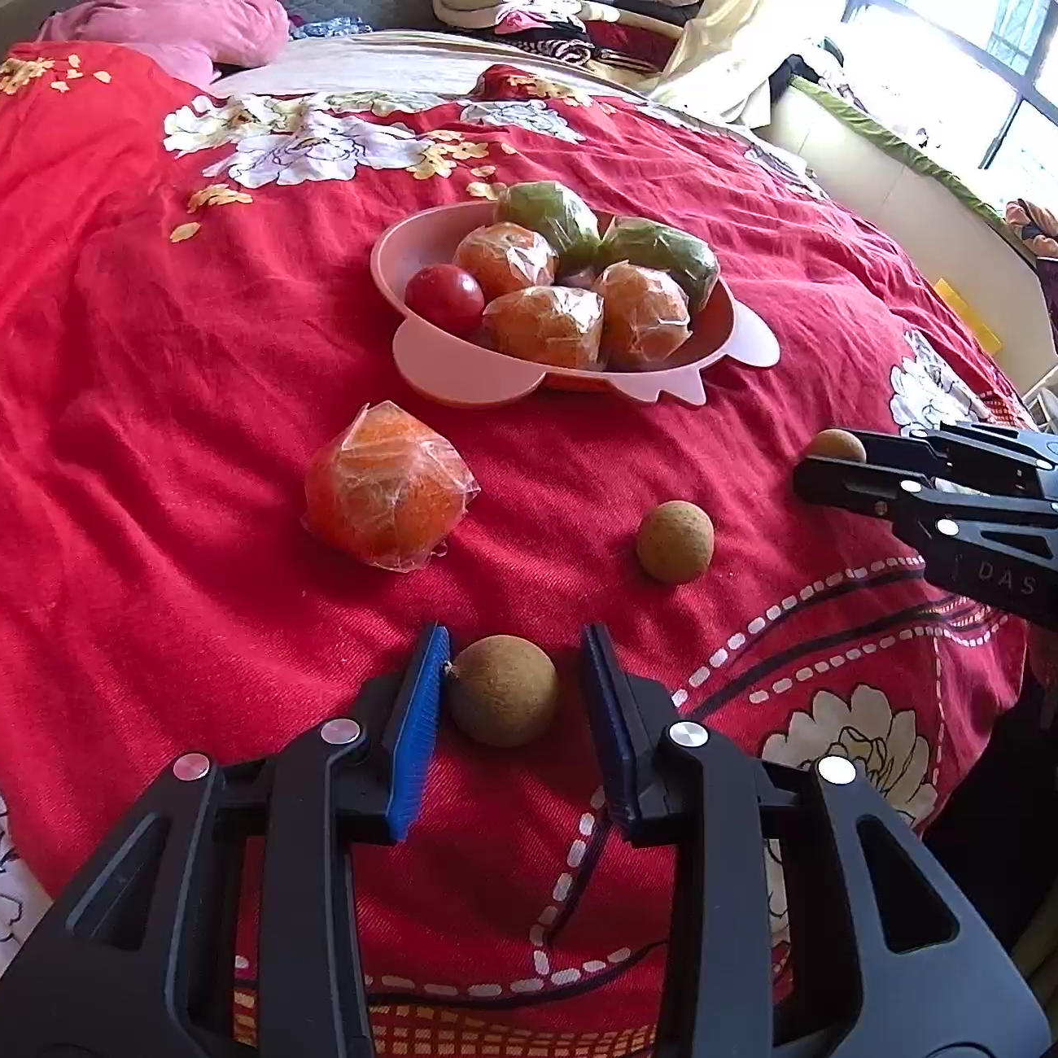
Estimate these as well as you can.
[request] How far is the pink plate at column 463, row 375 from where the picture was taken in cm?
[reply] 14.1
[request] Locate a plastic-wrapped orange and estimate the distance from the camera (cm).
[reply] column 386, row 496, 10.7 cm
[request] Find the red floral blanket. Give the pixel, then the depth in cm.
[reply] column 104, row 366, 13.3 cm
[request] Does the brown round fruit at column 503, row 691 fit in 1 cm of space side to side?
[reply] no
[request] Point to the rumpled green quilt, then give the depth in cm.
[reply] rumpled green quilt not visible
